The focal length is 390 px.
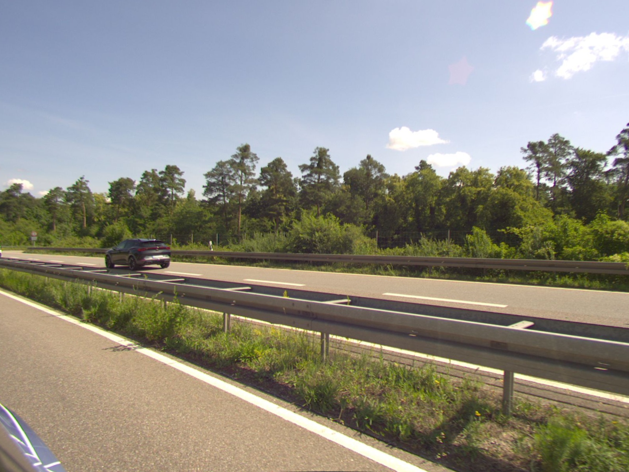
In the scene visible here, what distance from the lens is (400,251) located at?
15.3 metres

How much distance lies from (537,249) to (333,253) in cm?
823

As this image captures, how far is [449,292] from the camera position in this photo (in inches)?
384

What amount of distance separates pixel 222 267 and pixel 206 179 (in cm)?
6085

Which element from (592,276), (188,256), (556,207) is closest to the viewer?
(592,276)

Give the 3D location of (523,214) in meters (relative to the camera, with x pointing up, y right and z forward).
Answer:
(2.65, 27.07, 49.80)

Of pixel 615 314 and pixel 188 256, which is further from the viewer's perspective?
pixel 188 256

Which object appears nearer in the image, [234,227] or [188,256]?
[188,256]

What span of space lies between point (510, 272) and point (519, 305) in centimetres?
530

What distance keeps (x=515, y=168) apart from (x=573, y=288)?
51.0m

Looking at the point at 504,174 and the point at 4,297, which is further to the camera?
the point at 504,174

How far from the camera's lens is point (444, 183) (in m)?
57.7

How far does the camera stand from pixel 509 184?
54.2 m

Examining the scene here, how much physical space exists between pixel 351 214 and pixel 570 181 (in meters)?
41.5

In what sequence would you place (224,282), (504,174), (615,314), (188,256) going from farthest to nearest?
(504,174)
(188,256)
(224,282)
(615,314)

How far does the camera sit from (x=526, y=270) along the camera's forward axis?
11902mm

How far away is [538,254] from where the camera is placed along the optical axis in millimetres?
11657

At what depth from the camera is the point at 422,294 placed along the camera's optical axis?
9.55 meters

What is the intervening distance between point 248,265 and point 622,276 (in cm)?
1577

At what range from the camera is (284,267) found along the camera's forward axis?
18.4 meters

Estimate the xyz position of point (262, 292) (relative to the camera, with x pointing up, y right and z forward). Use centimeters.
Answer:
(-149, -143, 1081)

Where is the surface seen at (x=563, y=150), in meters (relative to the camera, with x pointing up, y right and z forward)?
(15.34, 45.92, 70.36)

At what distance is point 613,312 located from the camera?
676 centimetres
